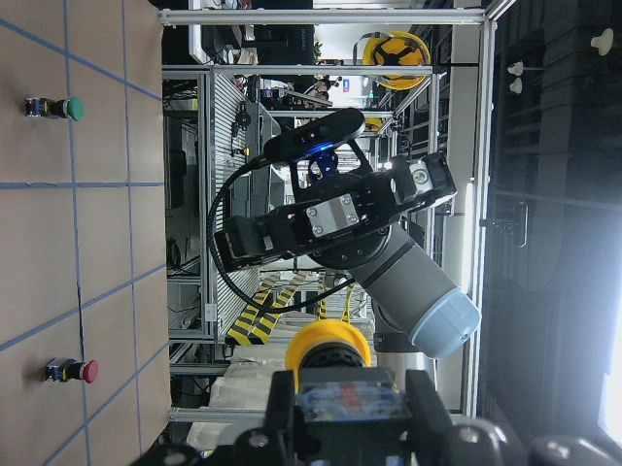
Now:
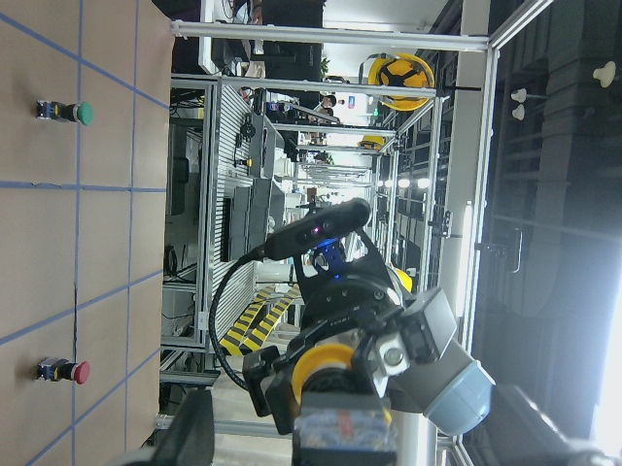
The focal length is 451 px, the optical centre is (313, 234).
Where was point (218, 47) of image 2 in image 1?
[208, 35]
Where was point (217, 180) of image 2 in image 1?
[215, 170]
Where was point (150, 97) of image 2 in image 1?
[142, 90]
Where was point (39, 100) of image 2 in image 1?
[27, 97]
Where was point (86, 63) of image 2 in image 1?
[73, 57]
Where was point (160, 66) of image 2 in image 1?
[150, 57]
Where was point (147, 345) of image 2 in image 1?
[155, 339]
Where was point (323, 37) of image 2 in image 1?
[314, 18]
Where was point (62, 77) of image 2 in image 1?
[50, 72]
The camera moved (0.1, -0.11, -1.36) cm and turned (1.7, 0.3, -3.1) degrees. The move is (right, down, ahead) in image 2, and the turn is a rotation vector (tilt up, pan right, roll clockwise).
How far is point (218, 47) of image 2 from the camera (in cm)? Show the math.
Same point in image 1: (208, 35)
Lens distortion: small
Corrected for the turn = (208, 35) rotated by (-1.7, -0.3, 3.1) degrees = (217, 45)
Disparity in y = 45 - 47 = -2 px, too small to triangulate
Estimated depth ≈ 202.3 cm
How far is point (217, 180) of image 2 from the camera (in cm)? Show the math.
Same point in image 1: (215, 170)
Lens distortion: small
Corrected for the turn = (215, 170) rotated by (-1.7, -0.3, 3.1) degrees = (216, 178)
Disparity in y = 178 - 180 = -2 px, too small to triangulate
Estimated depth ≈ 199.0 cm
